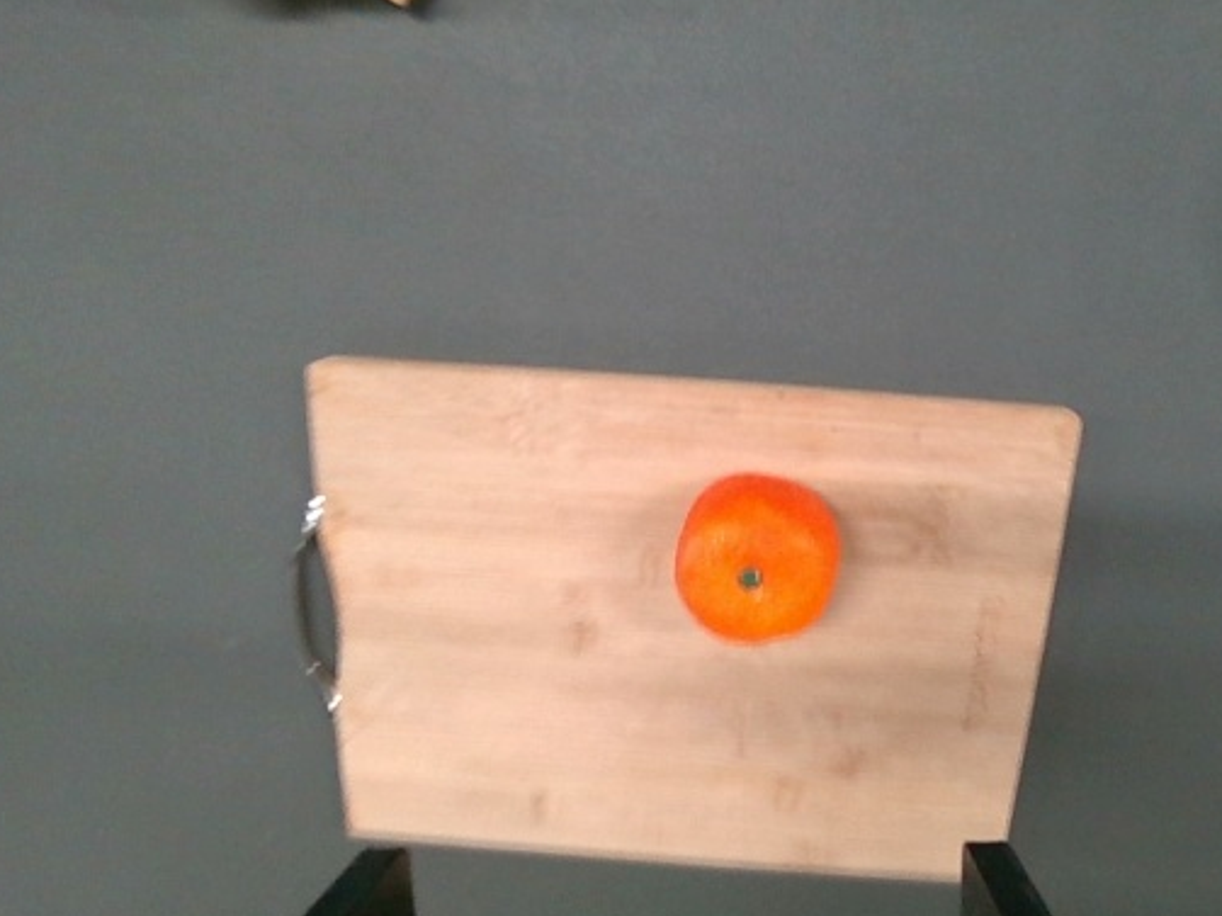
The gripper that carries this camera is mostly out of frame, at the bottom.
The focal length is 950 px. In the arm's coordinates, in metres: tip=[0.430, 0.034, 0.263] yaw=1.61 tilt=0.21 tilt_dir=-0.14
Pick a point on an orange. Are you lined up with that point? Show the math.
Orange: at (756, 562)
Going straight down, the gripper lands at: (744, 554)
Error right in the picture ≈ 0.005 m
Error up in the picture ≈ -0.003 m
Picture right, in the arm's axes = (cos(yaw), sin(yaw)) = (cos(1.61), sin(1.61)) = (-0.039, 0.999)
Picture up, in the arm's axes = (-sin(yaw), cos(yaw)) = (-0.999, -0.039)
Move = error right × picture right + error up × picture up = 0.005 × (-0.039, 0.999) + (-0.003) × (-0.999, -0.039) = (0.003, 0.005) m
Target = tip + move = (0.430, 0.034) + (0.003, 0.005) = (0.433, 0.039) m
Length of the move = √(0.003² + 0.005²) = 0.006 m
Lined up (within 0.02 m)? 0.006 < 0.02, so yes
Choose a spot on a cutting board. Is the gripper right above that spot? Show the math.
Cutting board: at (540, 703)
Going straight down, the gripper lands at: (744, 554)
Error right in the picture ≈ -0.101 m
Error up in the picture ≈ -0.091 m
Picture right, in the arm's axes = (cos(yaw), sin(yaw)) = (cos(1.61), sin(1.61)) = (-0.039, 0.999)
Picture up, in the arm's axes = (-sin(yaw), cos(yaw)) = (-0.999, -0.039)
Move = error right × picture right + error up × picture up = -0.101 × (-0.039, 0.999) + (-0.091) × (-0.999, -0.039) = (0.095, -0.097) m
Target = tip + move = (0.430, 0.034) + (0.095, -0.097) = (0.525, -0.063) m
Length of the move = √(0.095² + (-0.097)²) = 0.136 m
Lined up (within 0.02 m)? 0.136 ≥ 0.02, so no
